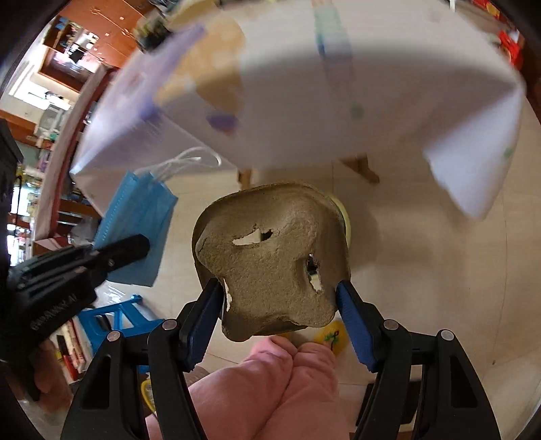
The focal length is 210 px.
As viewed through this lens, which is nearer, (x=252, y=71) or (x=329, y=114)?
(x=252, y=71)

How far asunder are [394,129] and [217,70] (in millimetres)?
161

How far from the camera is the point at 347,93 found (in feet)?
0.386

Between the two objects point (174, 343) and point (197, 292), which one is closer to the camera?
point (174, 343)

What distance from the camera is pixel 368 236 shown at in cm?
65.3

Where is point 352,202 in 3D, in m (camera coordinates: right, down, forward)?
(0.253, -0.105, 0.685)

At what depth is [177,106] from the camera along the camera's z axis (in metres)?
0.137

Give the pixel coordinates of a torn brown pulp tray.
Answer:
(271, 257)

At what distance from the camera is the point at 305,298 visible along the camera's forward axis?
0.093 metres

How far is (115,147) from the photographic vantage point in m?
0.186

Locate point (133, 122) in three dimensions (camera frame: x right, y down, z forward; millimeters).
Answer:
(-149, -113, 151)

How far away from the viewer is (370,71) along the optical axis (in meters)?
0.092

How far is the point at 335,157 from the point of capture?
23.1 cm

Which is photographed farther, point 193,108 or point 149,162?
point 149,162

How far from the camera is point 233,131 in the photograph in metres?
0.182

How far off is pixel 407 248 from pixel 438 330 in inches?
13.08

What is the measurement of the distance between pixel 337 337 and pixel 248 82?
0.694 meters

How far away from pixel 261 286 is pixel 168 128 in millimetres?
180
